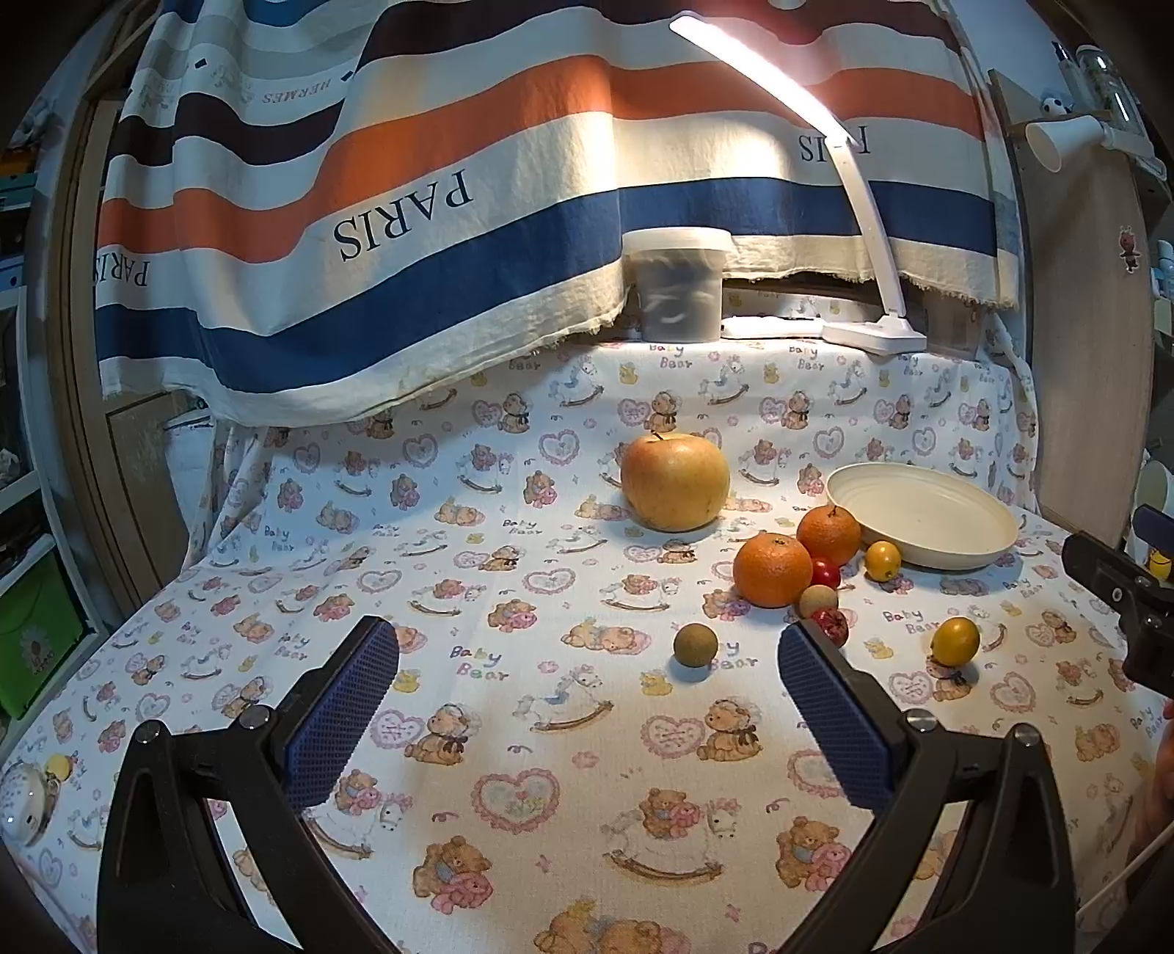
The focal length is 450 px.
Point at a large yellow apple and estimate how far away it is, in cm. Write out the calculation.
Pixel: (674, 478)
Opposite edges: (621, 482), (728, 482)
Apparent span = 728 − 621 = 107 px
True span ≈ 8.5 cm
Depth = focal length × true span ÷ apparent span = 450 × 8.5 ÷ 107 = 35.7 cm
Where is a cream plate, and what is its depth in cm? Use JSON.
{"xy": [943, 525], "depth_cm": 31.3}
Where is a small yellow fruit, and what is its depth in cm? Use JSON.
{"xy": [955, 641], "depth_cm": 17.1}
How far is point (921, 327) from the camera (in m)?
0.406
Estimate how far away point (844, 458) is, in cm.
40.4
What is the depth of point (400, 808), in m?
0.142
